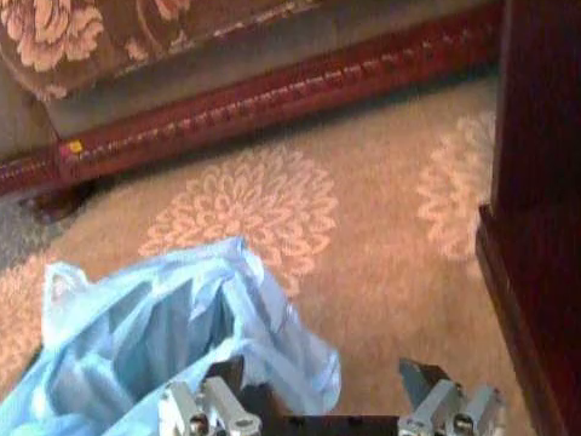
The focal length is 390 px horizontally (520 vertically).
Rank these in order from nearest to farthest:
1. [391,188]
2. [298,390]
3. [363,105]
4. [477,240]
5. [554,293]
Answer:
1. [298,390]
2. [554,293]
3. [477,240]
4. [391,188]
5. [363,105]

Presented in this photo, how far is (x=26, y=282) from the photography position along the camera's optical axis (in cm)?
93.3

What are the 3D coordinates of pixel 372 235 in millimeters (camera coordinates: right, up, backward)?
(149, -24, -713)

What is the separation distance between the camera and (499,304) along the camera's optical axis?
1.745 ft

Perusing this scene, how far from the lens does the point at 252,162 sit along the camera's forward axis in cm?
95.7

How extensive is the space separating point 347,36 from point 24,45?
24.33 inches

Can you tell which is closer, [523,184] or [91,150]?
[523,184]

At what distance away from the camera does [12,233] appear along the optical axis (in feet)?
3.601

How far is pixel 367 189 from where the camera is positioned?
2.591ft

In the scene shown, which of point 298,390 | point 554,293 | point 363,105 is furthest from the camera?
point 363,105

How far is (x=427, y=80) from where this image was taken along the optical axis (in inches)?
37.00

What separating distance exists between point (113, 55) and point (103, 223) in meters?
0.368

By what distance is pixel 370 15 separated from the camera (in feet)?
2.563

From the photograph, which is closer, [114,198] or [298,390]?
[298,390]

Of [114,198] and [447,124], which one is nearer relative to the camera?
[447,124]

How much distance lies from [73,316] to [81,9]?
1.783ft

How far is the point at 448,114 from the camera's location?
85.8 cm

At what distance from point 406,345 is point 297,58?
1.625 ft

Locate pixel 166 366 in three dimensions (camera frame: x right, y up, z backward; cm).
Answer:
(-11.4, -10.2, -35.8)

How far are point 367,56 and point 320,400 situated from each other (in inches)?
24.08

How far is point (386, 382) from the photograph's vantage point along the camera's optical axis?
539 mm

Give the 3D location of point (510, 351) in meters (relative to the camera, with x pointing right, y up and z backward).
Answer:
(0.289, -0.132, -0.505)

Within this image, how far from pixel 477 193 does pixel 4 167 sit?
106.2 cm
